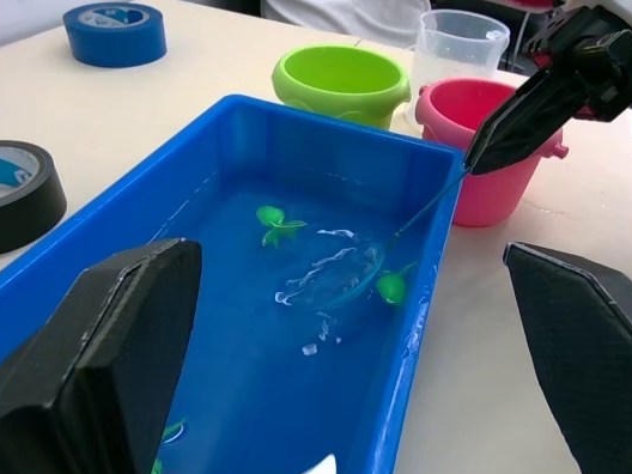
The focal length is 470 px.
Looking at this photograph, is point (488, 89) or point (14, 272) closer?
point (14, 272)

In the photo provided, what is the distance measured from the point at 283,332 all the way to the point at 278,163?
0.157 metres

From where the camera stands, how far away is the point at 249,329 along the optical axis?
275 millimetres

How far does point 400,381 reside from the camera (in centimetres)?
18.8

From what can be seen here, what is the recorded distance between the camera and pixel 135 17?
0.621m

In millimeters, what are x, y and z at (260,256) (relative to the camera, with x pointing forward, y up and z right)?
(323, -13, -38)

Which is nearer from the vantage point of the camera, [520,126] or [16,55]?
[520,126]

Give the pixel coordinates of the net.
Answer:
(340, 281)

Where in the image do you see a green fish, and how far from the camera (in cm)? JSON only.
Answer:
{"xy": [390, 287], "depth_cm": 29.7}

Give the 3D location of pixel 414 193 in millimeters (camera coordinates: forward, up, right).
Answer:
(339, 31, 71)

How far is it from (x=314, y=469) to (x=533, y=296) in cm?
16.9

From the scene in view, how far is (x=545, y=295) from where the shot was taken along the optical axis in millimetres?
81

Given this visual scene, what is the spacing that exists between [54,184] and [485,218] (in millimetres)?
317

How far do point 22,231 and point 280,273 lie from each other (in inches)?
6.81

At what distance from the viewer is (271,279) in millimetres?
307

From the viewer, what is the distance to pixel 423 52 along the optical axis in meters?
0.492

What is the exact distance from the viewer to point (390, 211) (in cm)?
35.6

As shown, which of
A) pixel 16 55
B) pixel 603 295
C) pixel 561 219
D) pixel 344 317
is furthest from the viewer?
pixel 16 55

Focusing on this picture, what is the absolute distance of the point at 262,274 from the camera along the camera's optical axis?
0.309m
